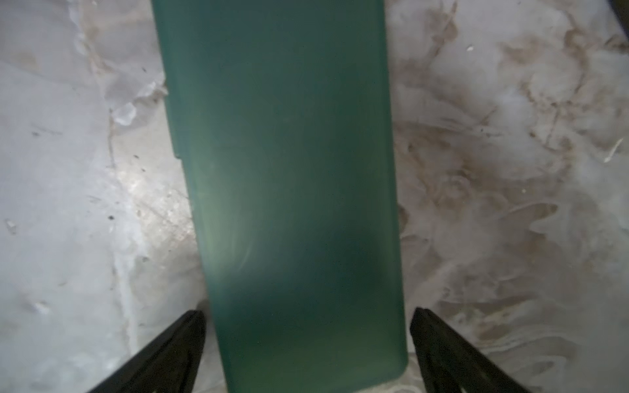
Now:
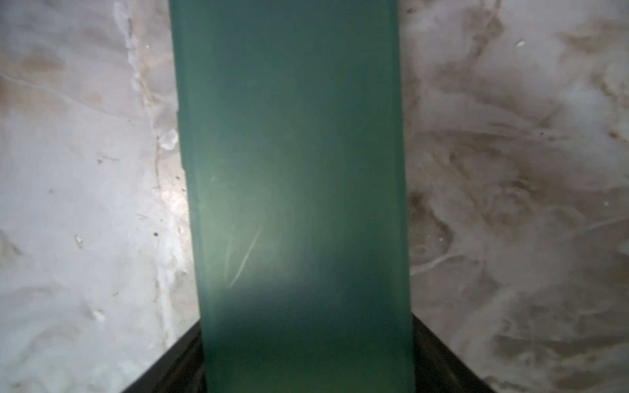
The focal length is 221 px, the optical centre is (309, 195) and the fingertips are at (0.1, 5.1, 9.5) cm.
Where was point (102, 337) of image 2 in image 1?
[47, 331]
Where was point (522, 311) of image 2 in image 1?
[459, 280]
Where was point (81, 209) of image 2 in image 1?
[16, 189]
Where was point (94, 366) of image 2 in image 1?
[38, 363]
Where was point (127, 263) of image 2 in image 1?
[76, 249]
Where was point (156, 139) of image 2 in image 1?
[108, 112]
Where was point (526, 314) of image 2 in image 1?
[461, 282]
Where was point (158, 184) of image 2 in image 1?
[112, 163]
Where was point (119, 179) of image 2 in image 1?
[62, 156]
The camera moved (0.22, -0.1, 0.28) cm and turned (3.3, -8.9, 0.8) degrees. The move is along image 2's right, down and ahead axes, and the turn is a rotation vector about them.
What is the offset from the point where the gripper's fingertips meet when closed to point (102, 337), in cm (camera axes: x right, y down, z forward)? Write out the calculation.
Same point in image 1: (47, 331)
Lens distortion: small
Without the rotation = (47, 331) rotated by (-3.3, 8.9, -0.8) degrees = (112, 330)
Parallax in x = 112 - 102 = 10 px
Pixels from centre = 112 - 309 = -197 px
Depth = (focal length * move right - pixels from centre * move ahead) / parallax = (221 * 0.22 - (-197) * 0.28) / 10 = (48.62 - (-55.16)) / 10 = 103.78 / 10 = 10.4 cm
Right of the camera: about -9.8 cm
Down from the camera: about 6.2 cm
Offset = (right, down, depth) - fingertips = (-9.8, 6.2, 10.4) - (0.1, 5.1, 9.5) = (-9.9, 1.1, 0.9) cm
Between the fingers? no
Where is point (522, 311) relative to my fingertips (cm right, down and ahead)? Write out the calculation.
Same point in image 1: (459, 280)
Lens distortion: small
Without the rotation = (459, 280) rotated by (-3.3, 8.9, -0.8) degrees = (522, 305)
Parallax in y = 305 - 311 = -6 px, too small to triangulate
Depth by eye: about 10.0 cm
Right of the camera: about 9.7 cm
Down from the camera: about 4.9 cm
Offset = (right, down, depth) - fingertips = (9.7, 4.9, 10.0) - (0.1, 5.1, 9.5) = (9.6, -0.2, 0.5) cm
Between the fingers? no
